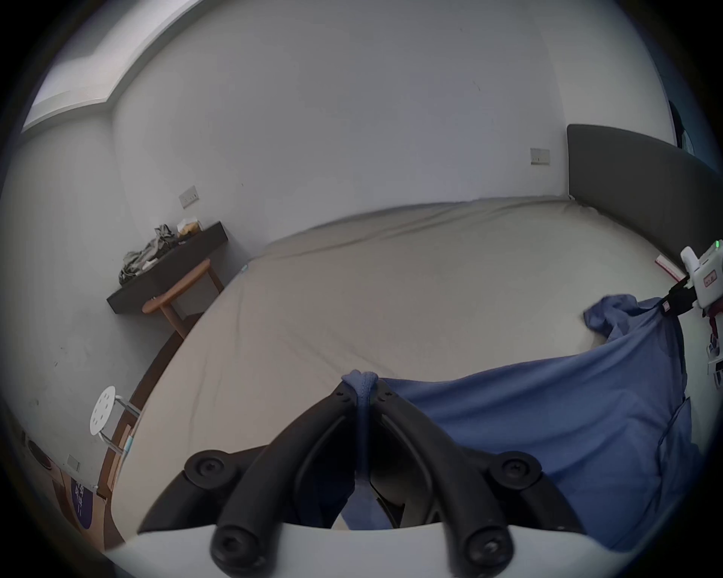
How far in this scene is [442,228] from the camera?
76.3cm

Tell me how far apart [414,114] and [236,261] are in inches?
54.41

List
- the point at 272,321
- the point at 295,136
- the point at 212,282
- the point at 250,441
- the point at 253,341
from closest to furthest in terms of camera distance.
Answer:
the point at 250,441 → the point at 253,341 → the point at 272,321 → the point at 295,136 → the point at 212,282

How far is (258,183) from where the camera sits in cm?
100.6

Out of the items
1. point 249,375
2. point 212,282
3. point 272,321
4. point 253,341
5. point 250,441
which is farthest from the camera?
point 212,282

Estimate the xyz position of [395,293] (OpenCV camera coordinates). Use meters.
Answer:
(0.081, 0.008, 0.505)

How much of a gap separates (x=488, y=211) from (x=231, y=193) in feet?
4.51

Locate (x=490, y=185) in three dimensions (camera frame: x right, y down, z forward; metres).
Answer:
(0.720, -0.585, 0.967)

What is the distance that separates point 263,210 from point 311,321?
36.41 inches

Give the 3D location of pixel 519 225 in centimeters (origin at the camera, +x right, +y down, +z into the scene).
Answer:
(60.8, -24.8, 65.7)

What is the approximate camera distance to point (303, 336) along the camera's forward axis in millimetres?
453

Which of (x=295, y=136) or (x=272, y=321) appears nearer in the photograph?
(x=272, y=321)

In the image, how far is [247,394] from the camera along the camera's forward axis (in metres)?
0.35

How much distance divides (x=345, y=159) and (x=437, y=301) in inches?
34.54

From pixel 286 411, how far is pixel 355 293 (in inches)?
12.86

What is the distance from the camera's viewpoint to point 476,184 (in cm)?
97.7

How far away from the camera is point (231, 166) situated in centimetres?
93.6

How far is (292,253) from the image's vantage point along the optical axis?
0.92 meters

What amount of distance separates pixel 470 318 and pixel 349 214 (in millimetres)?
911

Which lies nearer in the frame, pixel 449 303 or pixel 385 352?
pixel 385 352

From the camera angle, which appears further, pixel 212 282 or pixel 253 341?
pixel 212 282

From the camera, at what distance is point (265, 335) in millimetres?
485

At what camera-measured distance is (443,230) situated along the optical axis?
74.6 centimetres
